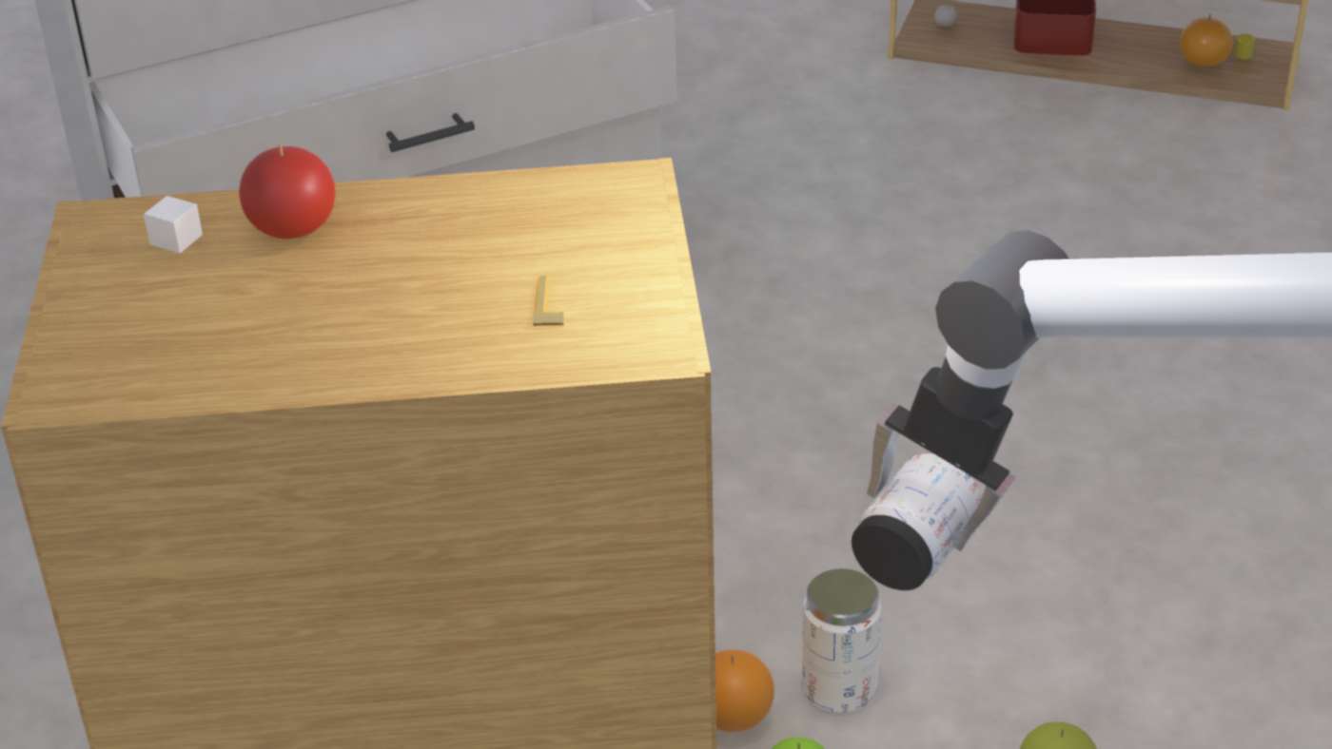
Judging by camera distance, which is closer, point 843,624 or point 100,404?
point 100,404

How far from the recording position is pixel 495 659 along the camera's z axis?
1664mm

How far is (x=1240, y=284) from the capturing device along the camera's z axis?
147.6 cm

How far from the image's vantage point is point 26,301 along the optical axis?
2.78 m

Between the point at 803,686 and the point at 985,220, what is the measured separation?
0.93m

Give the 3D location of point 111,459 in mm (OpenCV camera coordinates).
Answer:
(-396, 61, 1509)

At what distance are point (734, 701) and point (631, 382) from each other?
2.189ft

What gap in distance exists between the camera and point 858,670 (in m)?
2.12

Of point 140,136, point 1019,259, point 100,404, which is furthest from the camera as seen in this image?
point 140,136

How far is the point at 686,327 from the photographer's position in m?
1.56

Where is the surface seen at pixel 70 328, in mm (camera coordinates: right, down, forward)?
(-445, -35, 1581)

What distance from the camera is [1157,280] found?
4.990ft

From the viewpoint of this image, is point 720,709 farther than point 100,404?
Yes

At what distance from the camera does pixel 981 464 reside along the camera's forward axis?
1.74 metres

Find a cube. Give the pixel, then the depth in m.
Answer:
(173, 224), 1.641 m

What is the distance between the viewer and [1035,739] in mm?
2033

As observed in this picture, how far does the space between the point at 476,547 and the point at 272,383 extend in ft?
0.66

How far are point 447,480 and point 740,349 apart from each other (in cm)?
113.9
